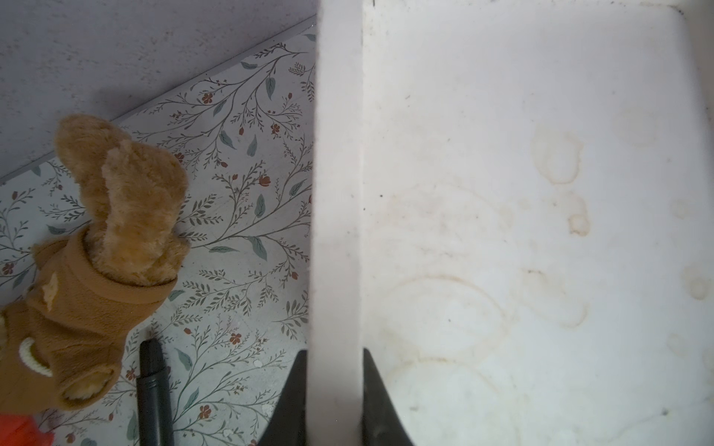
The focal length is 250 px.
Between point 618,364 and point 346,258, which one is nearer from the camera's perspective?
point 346,258

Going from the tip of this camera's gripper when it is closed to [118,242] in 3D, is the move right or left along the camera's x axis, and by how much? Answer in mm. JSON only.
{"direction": "left", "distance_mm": 217}

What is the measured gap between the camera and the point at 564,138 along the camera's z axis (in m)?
0.117

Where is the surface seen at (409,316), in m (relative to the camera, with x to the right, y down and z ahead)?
(0.028, 0.039, 0.109)

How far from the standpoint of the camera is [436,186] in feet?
0.375

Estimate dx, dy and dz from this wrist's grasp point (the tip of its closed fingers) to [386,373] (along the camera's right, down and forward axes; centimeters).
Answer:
(1.8, 1.1, 1.2)

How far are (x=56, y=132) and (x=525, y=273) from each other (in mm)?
424

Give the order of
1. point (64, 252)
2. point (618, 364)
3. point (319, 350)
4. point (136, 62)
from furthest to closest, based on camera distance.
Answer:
point (136, 62) > point (64, 252) > point (618, 364) > point (319, 350)

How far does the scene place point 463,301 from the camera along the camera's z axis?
0.109m

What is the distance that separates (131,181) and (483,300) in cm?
28.3

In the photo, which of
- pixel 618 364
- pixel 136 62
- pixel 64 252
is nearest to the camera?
pixel 618 364

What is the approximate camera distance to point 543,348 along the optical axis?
0.105 m

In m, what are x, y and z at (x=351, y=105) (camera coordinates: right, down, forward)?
(0.002, -0.034, 0.080)

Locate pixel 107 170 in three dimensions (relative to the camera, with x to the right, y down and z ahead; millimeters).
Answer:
(-211, -42, 222)

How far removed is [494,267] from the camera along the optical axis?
11.0 cm

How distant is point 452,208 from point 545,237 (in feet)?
0.141

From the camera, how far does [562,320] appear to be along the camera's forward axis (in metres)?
0.107

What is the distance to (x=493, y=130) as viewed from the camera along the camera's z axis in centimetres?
11.7

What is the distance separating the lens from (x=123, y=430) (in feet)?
1.013

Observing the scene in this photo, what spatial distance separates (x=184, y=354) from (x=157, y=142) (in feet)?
0.890

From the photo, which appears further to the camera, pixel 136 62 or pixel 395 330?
pixel 136 62

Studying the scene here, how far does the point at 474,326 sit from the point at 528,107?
9.9 cm

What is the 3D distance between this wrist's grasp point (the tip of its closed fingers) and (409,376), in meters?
0.033

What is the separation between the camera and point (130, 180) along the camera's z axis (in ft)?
0.731

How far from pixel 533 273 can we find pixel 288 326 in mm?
282

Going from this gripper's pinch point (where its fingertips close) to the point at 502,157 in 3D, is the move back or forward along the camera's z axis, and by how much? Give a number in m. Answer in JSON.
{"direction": "forward", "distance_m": 0.021}
